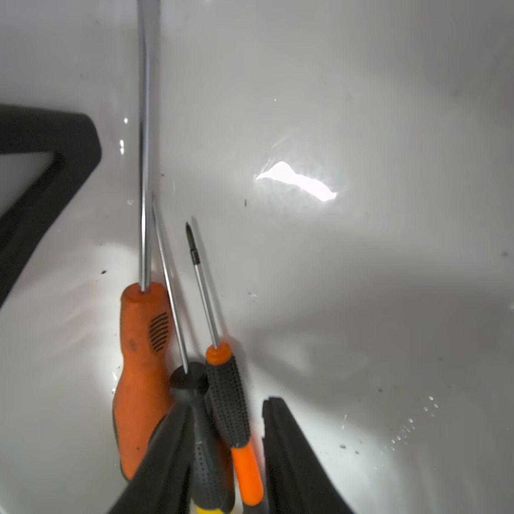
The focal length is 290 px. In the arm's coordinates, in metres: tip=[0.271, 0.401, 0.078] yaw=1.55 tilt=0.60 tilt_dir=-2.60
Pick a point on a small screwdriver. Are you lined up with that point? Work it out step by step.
Small screwdriver: pixel (235, 422)
Where the gripper would land, going straight down: (253, 380)
Gap right in the picture ~ -0.007 m
Gap up in the picture ~ -0.016 m
Picture right, in the arm's axes = (cos(yaw), sin(yaw)) = (cos(1.55), sin(1.55)) = (0.021, 1.000)
Picture up, in the arm's axes = (-sin(yaw), cos(yaw)) = (-1.000, 0.021)
Move = gap right * picture right + gap up * picture up = -0.007 * (0.021, 1.000) + (-0.016) * (-1.000, 0.021) = (0.016, -0.007) m
Goal = tip + move = (0.271, 0.401) + (0.016, -0.007) = (0.287, 0.394) m
Length of the move = sqrt(0.016**2 + (-0.007)**2) = 0.017 m
Lined up (within 0.02 m)? 0.017 < 0.02, so yes
